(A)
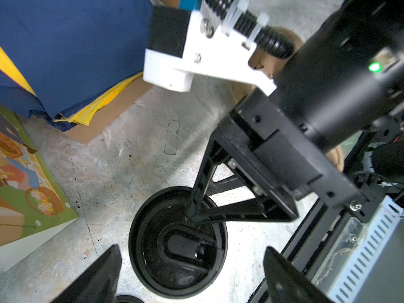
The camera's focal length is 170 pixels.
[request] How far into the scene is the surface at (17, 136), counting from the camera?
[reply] I'd estimate 0.219 m.
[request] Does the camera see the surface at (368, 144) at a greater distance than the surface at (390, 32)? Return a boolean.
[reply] true
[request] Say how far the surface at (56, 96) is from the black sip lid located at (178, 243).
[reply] Straight line: 0.222 m.
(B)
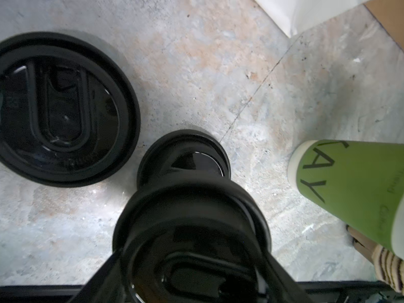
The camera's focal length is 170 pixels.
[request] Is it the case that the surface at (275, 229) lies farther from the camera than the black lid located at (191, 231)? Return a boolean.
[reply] true
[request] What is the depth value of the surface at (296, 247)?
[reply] Depth: 0.249 m.
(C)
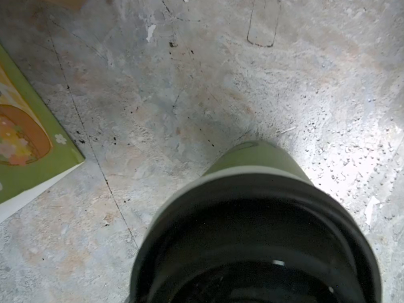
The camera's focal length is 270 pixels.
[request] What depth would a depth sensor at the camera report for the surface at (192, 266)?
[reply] 0.076 m.
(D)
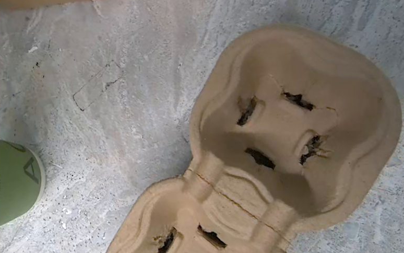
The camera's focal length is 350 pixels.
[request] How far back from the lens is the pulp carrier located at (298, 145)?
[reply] Close to 0.270 m.
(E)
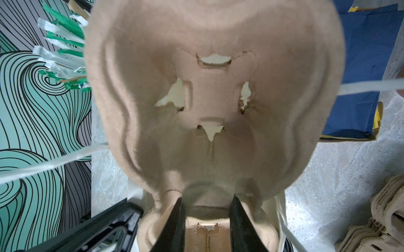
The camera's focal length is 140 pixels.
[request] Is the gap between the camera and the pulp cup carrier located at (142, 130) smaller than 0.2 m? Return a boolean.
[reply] true
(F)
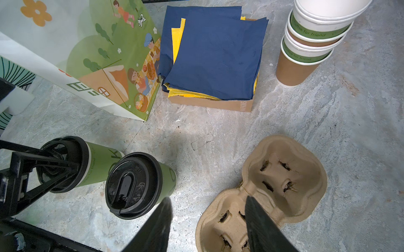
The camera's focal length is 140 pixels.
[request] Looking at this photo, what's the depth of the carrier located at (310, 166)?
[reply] 0.218 m or so.
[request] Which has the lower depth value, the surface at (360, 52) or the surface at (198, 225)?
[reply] The surface at (198, 225) is nearer the lens.
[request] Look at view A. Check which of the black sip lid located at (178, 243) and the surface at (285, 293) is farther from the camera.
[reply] The black sip lid located at (178, 243) is the more distant one.
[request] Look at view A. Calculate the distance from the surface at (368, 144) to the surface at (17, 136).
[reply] I'd say 0.560 m.
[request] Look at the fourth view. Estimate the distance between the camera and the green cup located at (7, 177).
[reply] Roughly 0.247 m.
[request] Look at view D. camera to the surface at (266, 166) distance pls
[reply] Approximately 0.268 m.
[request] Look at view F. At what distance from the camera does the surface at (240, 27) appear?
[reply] Maybe 0.345 m.
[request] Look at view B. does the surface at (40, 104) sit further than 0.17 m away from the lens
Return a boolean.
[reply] false
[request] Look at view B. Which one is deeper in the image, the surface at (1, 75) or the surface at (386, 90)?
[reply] The surface at (386, 90) is farther.
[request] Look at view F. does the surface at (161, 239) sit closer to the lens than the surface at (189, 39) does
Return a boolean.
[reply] true
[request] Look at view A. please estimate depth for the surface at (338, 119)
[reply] Approximately 0.093 m.
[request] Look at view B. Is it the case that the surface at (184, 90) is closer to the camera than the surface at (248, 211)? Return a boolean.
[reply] false
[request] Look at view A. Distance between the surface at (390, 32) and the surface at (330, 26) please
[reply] About 0.024 m.
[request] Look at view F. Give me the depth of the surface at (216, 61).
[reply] That's 0.341 m.
